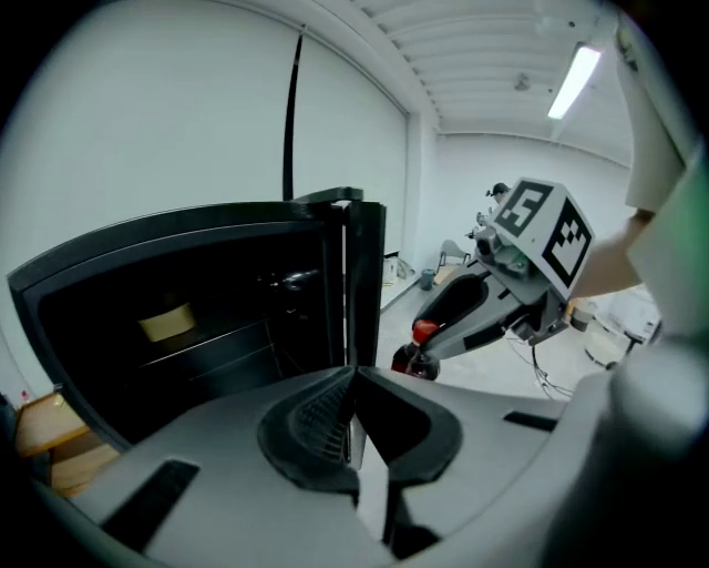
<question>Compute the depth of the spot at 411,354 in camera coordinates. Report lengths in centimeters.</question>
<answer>Depth: 16.5 centimeters.</answer>
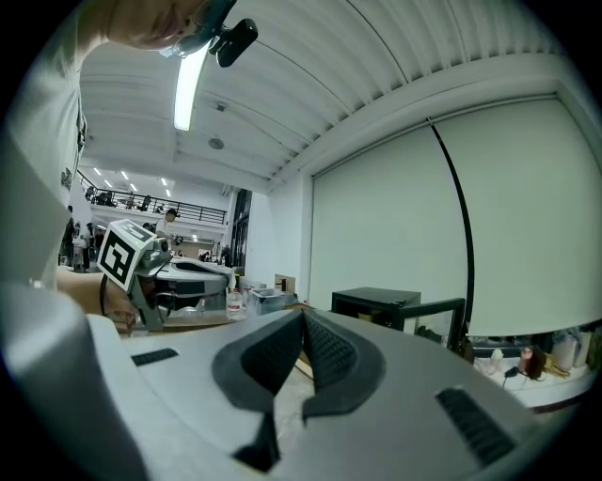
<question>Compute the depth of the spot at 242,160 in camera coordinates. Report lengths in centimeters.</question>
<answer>Depth: 230.0 centimeters.</answer>
